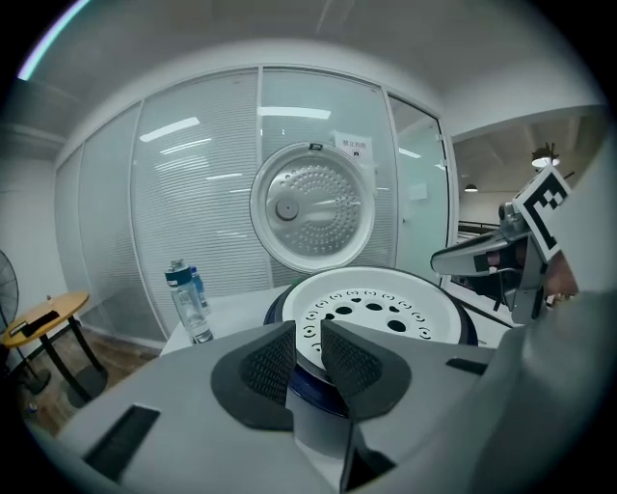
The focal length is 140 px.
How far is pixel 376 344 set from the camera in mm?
65

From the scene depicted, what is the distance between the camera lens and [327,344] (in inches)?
3.70

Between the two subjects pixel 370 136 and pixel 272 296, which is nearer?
pixel 272 296

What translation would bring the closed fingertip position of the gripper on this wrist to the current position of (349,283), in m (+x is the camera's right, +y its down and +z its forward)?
(0.070, 0.009, 0.141)

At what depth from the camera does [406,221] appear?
167.6 cm

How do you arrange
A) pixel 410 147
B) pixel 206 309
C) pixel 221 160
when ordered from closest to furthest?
1. pixel 206 309
2. pixel 221 160
3. pixel 410 147

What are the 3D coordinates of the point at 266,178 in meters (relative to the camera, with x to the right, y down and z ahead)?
(-0.071, -0.127, 0.246)

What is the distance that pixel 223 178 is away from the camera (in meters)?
0.812

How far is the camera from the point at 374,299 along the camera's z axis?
204mm

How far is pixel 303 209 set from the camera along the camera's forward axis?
0.279m

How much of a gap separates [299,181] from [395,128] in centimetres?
139.8

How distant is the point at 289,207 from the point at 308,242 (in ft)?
0.253

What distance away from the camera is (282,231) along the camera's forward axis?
273mm

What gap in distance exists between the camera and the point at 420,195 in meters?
1.323

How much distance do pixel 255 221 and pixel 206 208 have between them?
831 millimetres

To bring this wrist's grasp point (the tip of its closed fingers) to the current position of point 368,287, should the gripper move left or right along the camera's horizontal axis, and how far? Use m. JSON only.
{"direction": "right", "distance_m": 0.101}

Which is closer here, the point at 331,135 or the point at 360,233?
the point at 360,233

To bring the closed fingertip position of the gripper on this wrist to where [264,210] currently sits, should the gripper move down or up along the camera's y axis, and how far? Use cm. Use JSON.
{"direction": "up", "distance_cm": 12.1}

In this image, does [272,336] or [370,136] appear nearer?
[272,336]

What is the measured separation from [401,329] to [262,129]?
1181mm

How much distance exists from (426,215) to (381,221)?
0.960 meters

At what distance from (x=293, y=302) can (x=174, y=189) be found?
114.6 centimetres

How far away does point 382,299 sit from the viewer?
8.01 inches

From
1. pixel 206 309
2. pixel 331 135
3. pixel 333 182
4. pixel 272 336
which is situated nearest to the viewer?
pixel 272 336

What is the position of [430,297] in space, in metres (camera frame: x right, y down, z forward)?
(0.191, 0.075, 0.177)

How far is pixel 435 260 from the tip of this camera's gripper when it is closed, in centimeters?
17.6

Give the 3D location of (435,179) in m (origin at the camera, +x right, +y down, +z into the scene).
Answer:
(1.458, -0.772, 1.231)
